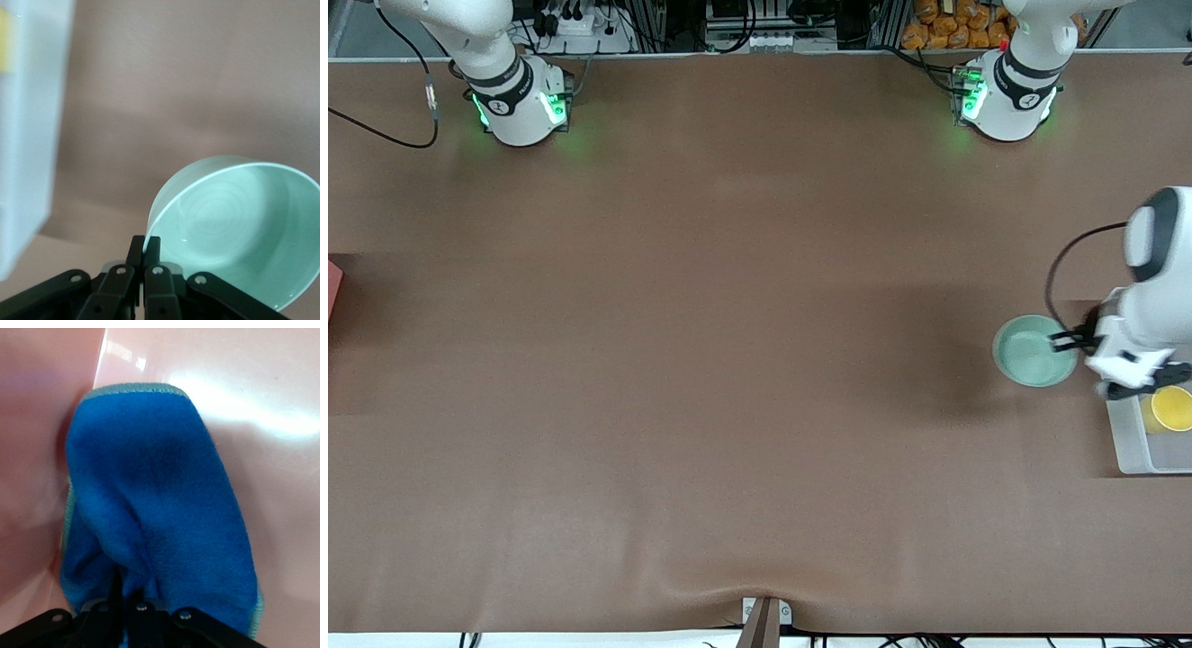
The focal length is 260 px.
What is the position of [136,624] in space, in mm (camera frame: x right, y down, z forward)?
(-9, 52, 99)

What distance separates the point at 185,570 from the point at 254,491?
0.059 meters

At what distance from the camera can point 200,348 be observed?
13.8 centimetres

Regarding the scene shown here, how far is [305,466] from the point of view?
14.3 cm

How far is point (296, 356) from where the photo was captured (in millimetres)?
131

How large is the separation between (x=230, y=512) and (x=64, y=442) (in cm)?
9.9

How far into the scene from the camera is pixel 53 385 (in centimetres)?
12.4

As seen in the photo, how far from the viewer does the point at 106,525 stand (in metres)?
0.128

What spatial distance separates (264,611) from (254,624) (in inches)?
1.19

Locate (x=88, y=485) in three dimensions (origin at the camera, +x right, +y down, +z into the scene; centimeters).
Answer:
(-3.6, -0.1, 13.2)

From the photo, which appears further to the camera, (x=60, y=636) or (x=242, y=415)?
(x=242, y=415)

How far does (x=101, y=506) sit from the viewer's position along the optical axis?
0.130 meters

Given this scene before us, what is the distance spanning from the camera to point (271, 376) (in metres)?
0.135

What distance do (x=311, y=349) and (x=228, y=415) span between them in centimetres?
4.8

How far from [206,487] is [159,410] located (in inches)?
1.79

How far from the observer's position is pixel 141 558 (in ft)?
0.428

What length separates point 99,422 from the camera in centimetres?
13.2

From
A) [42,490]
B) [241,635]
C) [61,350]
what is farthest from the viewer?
[42,490]

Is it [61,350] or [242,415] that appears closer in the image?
[61,350]

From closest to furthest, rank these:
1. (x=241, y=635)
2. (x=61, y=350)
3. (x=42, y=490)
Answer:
(x=241, y=635)
(x=61, y=350)
(x=42, y=490)

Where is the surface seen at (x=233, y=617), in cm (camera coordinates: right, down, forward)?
(3.8, 6.8, 13.7)

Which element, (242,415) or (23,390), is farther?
(242,415)

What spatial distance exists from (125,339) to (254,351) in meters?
0.069
